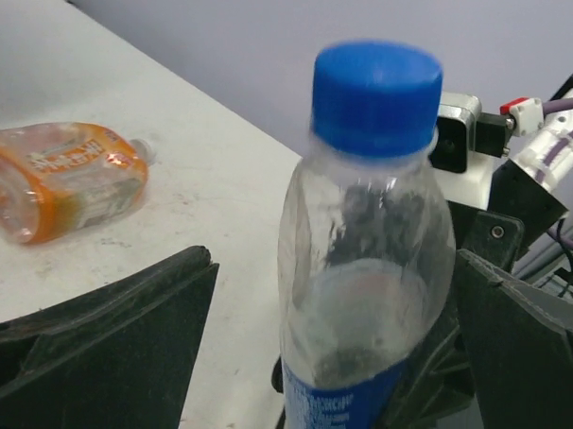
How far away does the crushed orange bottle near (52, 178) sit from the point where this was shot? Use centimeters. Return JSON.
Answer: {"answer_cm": 37.4}
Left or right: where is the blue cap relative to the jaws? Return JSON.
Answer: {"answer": "right"}
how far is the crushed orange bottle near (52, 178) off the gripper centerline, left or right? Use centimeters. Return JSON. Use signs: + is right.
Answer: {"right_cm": -26.6}
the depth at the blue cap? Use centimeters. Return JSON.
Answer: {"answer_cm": 9.5}
